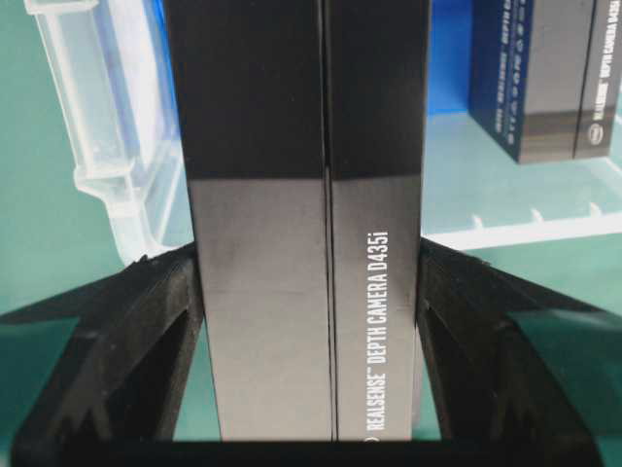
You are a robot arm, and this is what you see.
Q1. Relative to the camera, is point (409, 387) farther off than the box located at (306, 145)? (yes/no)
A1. yes

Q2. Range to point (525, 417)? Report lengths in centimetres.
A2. 9.0

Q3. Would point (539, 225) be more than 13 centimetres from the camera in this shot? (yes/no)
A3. yes

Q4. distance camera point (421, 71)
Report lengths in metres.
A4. 0.132

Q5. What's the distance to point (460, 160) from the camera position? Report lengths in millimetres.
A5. 367

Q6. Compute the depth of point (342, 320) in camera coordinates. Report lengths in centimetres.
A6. 15.6

